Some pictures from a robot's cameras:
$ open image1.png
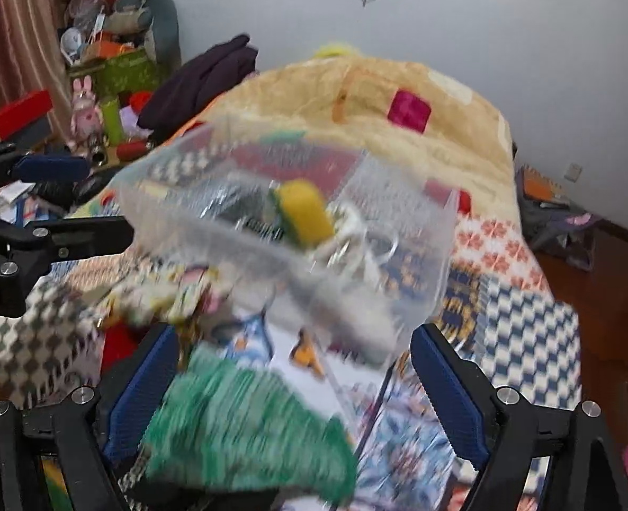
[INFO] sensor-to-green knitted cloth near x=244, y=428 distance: 13.4 cm
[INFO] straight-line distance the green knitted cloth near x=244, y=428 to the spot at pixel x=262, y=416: 1.1 cm
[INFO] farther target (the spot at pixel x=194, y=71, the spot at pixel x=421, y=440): the spot at pixel x=194, y=71
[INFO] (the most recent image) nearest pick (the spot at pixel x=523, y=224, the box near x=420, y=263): the box near x=420, y=263
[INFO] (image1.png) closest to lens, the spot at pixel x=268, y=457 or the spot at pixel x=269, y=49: the spot at pixel x=268, y=457
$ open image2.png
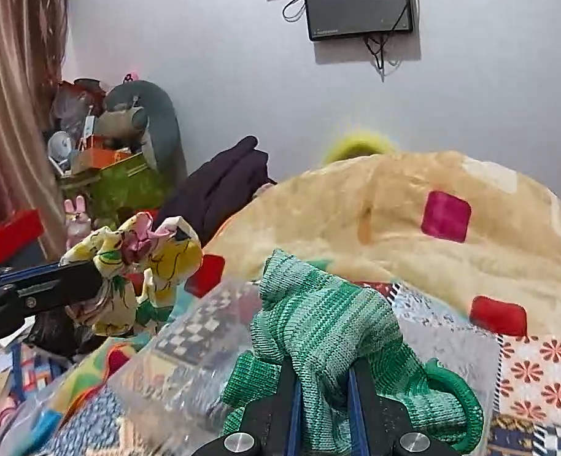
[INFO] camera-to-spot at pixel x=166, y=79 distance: 176.5 cm
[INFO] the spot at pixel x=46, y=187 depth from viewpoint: 165.4 cm
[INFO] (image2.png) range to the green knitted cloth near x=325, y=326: 11.6 cm
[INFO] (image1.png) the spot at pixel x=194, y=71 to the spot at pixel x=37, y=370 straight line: 86.1 cm
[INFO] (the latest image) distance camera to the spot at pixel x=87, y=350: 73.5 cm
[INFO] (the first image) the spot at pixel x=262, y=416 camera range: 14.1 cm
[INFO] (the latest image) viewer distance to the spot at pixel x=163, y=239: 19.8 cm
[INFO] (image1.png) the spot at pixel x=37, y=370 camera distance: 17.4 cm
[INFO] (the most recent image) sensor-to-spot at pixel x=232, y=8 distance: 147.4 cm
